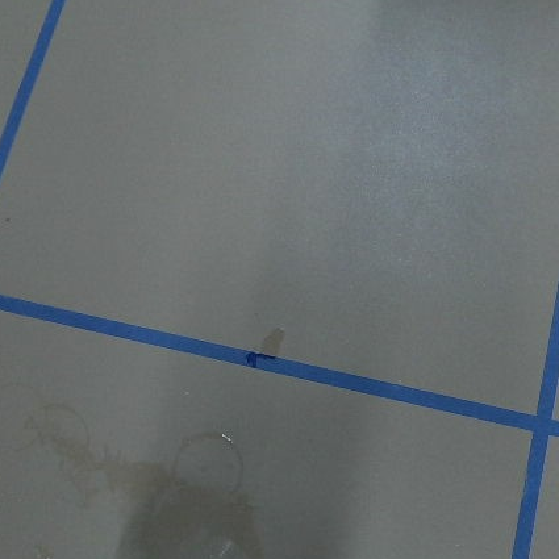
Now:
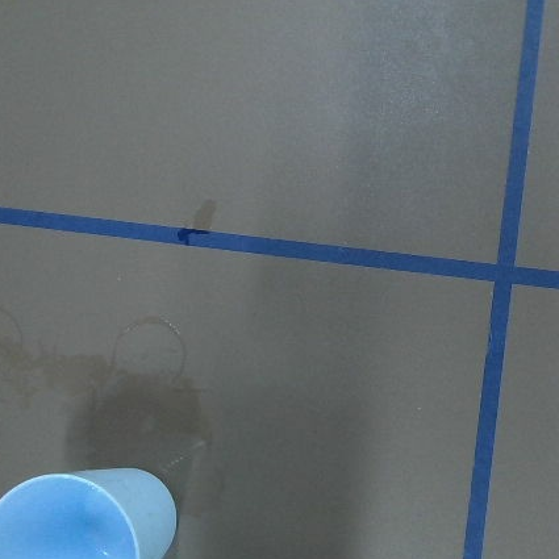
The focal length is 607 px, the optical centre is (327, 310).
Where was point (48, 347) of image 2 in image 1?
[112, 451]
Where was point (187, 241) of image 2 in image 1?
[254, 364]
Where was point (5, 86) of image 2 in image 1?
[99, 202]
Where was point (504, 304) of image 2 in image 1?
[540, 453]
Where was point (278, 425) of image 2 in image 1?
[324, 548]
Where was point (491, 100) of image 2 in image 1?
[539, 266]
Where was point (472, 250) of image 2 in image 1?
[515, 400]
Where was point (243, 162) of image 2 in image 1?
[313, 297]
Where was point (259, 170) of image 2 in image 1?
[327, 305]
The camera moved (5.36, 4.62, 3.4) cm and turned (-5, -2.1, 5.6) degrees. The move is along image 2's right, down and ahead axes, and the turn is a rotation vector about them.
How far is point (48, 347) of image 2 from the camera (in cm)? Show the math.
In image 1: (112, 451)
Lens distortion: small
With the camera's turn undone = (112, 451) rotated by (5, 2.1, -5.6) degrees = (152, 413)
Disparity in x = 152 - 48 = 104 px
Pixels from centre = 152 - 327 = -175 px
Depth = (focal length · move right - pixels from centre · move ahead) / disparity = (607 · 5.36 - (-175) · 3.4) / 104 = (3253.52 - (-595)) / 104 = 3848.52 / 104 = 37.0 cm
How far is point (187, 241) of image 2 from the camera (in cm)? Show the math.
In image 1: (254, 364)
Lens distortion: small
With the camera's turn undone = (254, 364) rotated by (5, 2.1, -5.6) degrees = (280, 317)
Disparity in x = 280 - 187 = 93 px
Pixels from centre = 280 - 327 = -47 px
Depth = (focal length · move right - pixels from centre · move ahead) / disparity = (607 · 5.36 - (-47) · 3.4) / 93 = (3253.52 - (-159.8)) / 93 = 3413.32 / 93 = 36.7 cm
